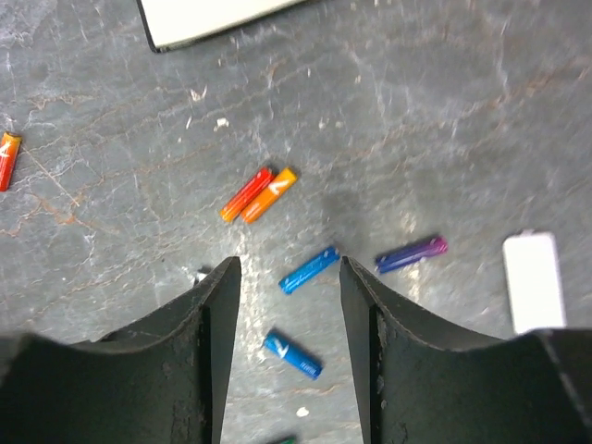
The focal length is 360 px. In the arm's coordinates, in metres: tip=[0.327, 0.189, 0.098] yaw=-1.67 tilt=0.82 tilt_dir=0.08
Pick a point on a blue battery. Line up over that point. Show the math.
Blue battery: pixel (327, 256)
Spot straight below the gripper: (313, 240)
Gap right in the picture ≈ 0.009 m
Gap up in the picture ≈ -0.009 m
Picture right, in the arm's axes = (cos(yaw), sin(yaw)) = (cos(-1.67), sin(-1.67)) = (-0.099, -0.995)
Picture up, in the arm's axes = (-sin(yaw), cos(yaw)) = (0.995, -0.099)
Move = gap right * picture right + gap up * picture up = 0.009 * (-0.099, -0.995) + (-0.009) * (0.995, -0.099) = (-0.010, -0.008) m
New position = tip + move = (0.327, 0.189) + (-0.010, -0.008) = (0.317, 0.181) m
Length of the move = sqrt((-0.010)^2 + (-0.008)^2) = 0.013 m
Lined up before the move (within 0.02 m)? 0.013 < 0.02, so yes
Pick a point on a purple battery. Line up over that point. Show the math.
Purple battery: pixel (395, 259)
Spot straight below the gripper: (313, 240)
Gap right in the picture ≈ 0.050 m
Gap up in the picture ≈ -0.010 m
Picture right, in the arm's axes = (cos(yaw), sin(yaw)) = (cos(-1.67), sin(-1.67)) = (-0.099, -0.995)
Picture up, in the arm's axes = (-sin(yaw), cos(yaw)) = (0.995, -0.099)
Move = gap right * picture right + gap up * picture up = 0.050 * (-0.099, -0.995) + (-0.010) * (0.995, -0.099) = (-0.015, -0.049) m
New position = tip + move = (0.327, 0.189) + (-0.015, -0.049) = (0.312, 0.140) m
Length of the move = sqrt((-0.015)^2 + (-0.049)^2) = 0.051 m
Lined up before the move (within 0.02 m)? 0.051 >= 0.02, so no
